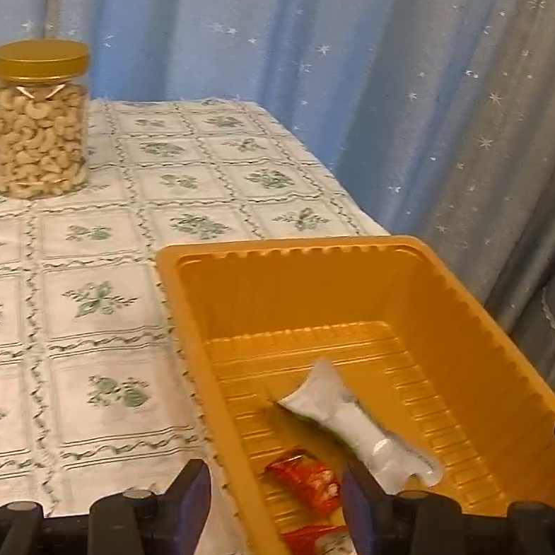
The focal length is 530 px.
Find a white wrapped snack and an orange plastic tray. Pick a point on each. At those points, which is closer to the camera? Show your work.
White wrapped snack: pixel (351, 421), depth: about 30.8 cm
Orange plastic tray: pixel (384, 281), depth: about 40.8 cm
Depths: 30.8 < 40.8
Answer: white wrapped snack
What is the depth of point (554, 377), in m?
1.250
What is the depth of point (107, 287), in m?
0.386
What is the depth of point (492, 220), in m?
1.235
